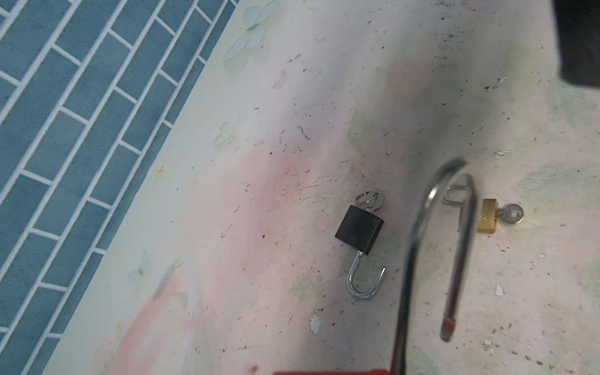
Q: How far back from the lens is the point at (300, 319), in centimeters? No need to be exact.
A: 28cm
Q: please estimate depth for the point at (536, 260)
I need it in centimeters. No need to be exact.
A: 19cm
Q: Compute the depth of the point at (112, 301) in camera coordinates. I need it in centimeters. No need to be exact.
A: 48cm
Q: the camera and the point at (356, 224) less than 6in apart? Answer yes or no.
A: No
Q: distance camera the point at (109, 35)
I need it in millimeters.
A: 538mm
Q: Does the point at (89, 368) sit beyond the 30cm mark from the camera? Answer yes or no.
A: Yes
